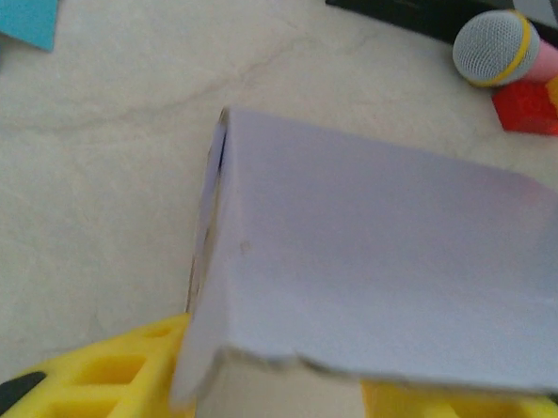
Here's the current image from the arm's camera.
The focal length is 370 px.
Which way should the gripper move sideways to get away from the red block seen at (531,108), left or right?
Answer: left
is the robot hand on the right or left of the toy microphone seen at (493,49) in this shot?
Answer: left
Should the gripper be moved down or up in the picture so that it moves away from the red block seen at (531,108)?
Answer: down
